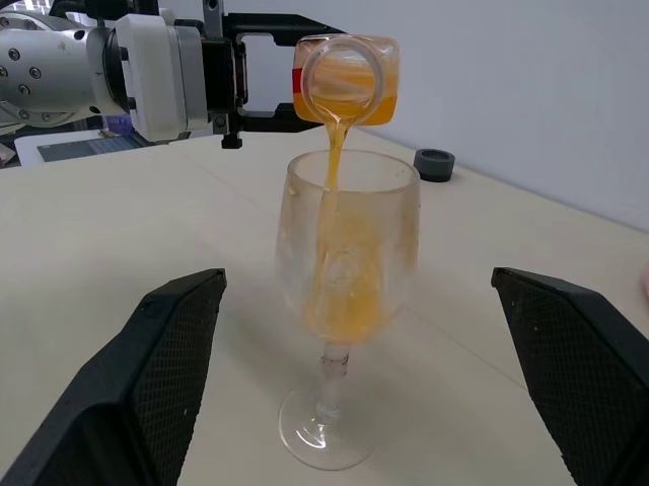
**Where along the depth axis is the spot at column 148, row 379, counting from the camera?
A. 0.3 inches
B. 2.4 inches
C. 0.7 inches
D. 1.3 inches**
B. 2.4 inches

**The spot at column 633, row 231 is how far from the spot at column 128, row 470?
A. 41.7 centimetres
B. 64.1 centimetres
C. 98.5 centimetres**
B. 64.1 centimetres

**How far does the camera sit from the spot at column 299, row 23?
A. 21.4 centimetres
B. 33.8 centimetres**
A. 21.4 centimetres

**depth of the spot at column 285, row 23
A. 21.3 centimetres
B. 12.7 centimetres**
A. 21.3 centimetres

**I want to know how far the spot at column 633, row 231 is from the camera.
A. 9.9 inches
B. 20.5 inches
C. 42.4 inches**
B. 20.5 inches

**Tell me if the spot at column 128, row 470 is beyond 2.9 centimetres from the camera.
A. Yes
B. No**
A. Yes

